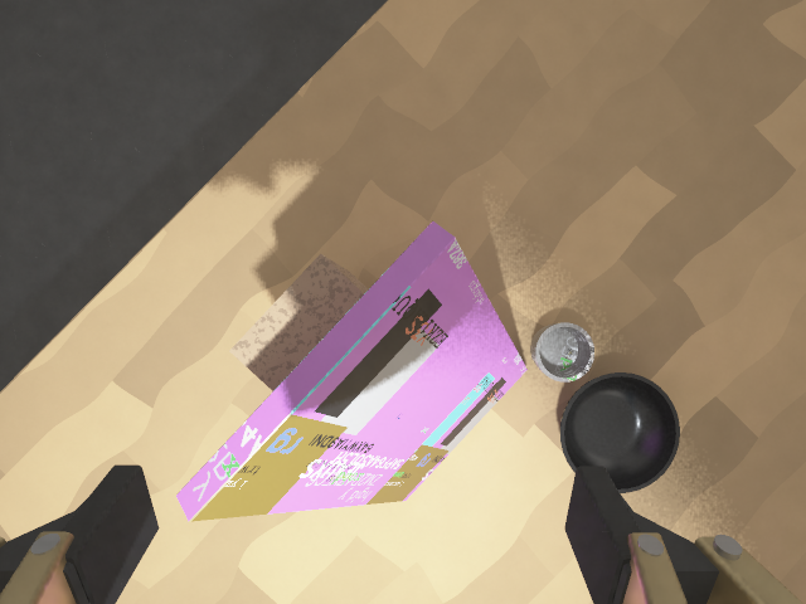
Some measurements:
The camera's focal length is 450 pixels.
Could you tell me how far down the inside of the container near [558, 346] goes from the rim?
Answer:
1.7 cm
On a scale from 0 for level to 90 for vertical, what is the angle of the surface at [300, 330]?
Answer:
0°
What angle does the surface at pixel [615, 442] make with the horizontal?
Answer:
1°
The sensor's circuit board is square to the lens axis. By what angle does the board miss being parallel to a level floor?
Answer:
2°
